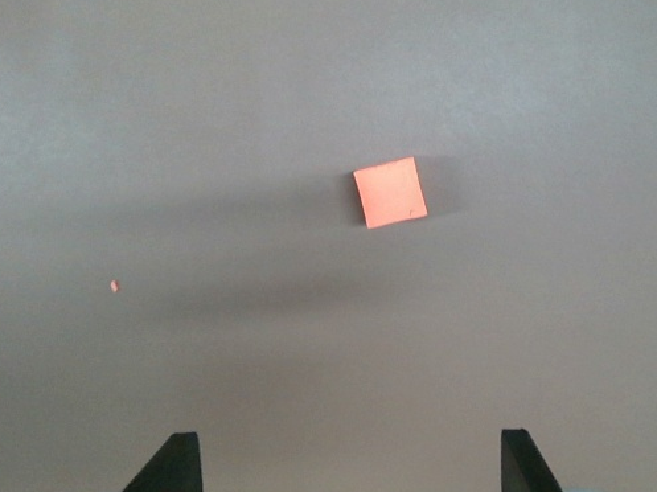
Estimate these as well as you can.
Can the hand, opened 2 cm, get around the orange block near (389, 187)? nope
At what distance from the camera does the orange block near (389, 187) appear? 51.8 cm
